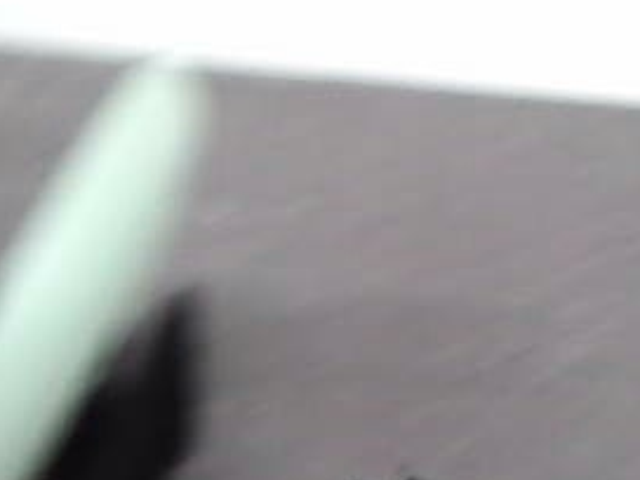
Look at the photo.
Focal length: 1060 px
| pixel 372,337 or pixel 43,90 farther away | pixel 43,90 |
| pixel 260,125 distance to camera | 27.2 inches |
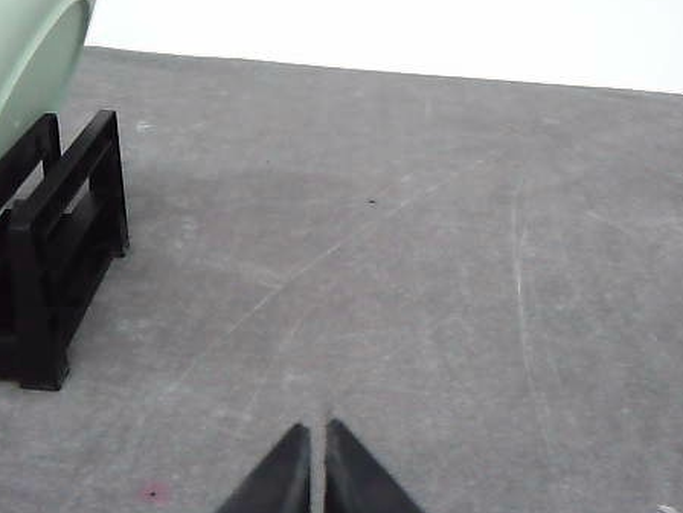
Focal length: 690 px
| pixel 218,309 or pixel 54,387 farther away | pixel 218,309 |
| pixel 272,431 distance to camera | 10.8 inches |
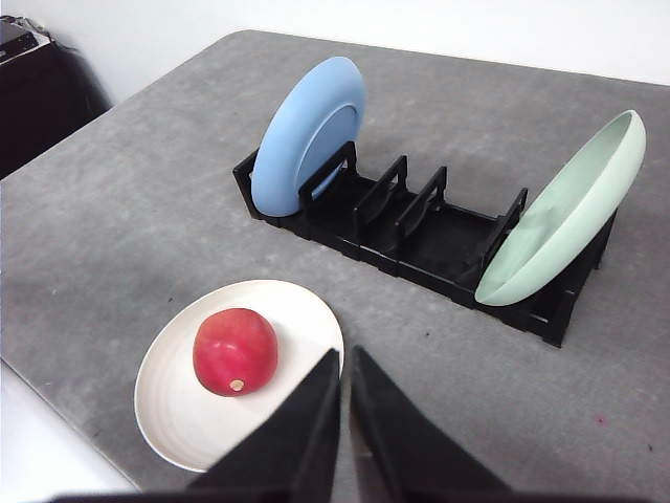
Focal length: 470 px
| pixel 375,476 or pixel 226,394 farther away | pixel 226,394 |
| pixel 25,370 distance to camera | 20.3 inches |
